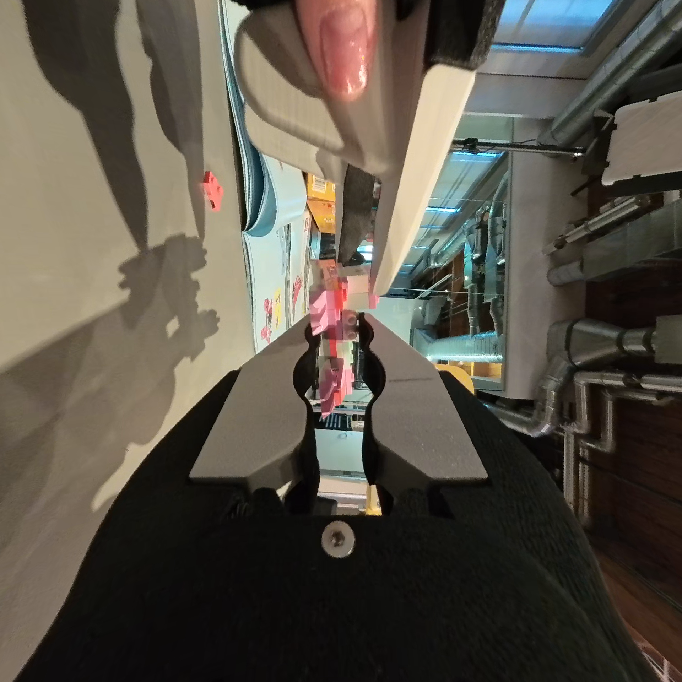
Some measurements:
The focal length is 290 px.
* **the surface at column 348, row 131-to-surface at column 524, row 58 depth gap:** 9 feet.
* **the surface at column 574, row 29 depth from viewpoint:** 8 feet.
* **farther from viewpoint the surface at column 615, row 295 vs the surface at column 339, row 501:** The surface at column 339, row 501.
